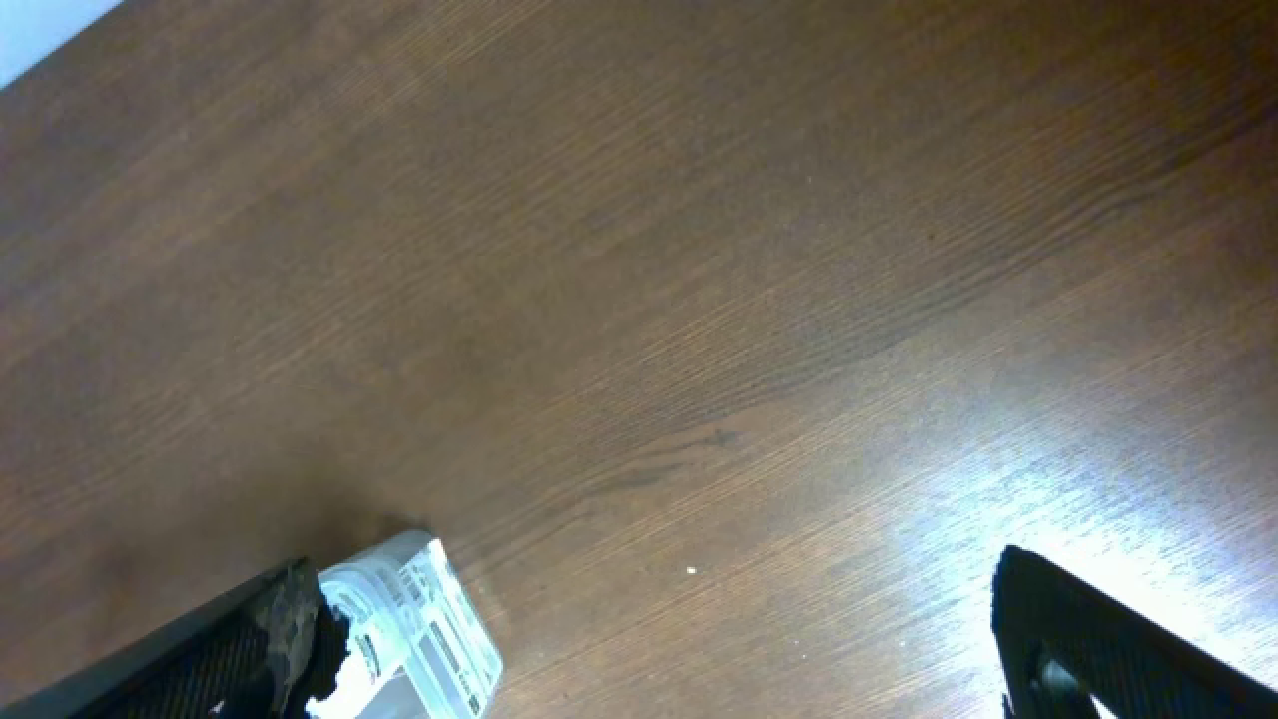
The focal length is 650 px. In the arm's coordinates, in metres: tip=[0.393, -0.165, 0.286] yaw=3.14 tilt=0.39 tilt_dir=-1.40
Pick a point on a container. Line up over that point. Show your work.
Container: pixel (424, 662)
Spot straight below the gripper: (669, 393)
Gap right in the image ≈ -0.120 m
Gap up in the image ≈ -0.128 m
Image right, in the arm's axes = (cos(yaw), sin(yaw)) = (cos(3.14), sin(3.14)) = (-1.000, 0.002)
Image up, in the arm's axes = (-sin(yaw), cos(yaw)) = (-0.002, -1.000)
Move = gap right · image right + gap up · image up = -0.120 · (-1.000, 0.002) + (-0.128) · (-0.002, -1.000) = (0.120, 0.128) m
Target = tip + move = (0.393, -0.165) + (0.120, 0.128) = (0.513, -0.037) m
Distance to move = √(0.120² + 0.128²) = 0.175 m
Lined up before the move (within 0.02 m)? 0.175 ≥ 0.02, so no
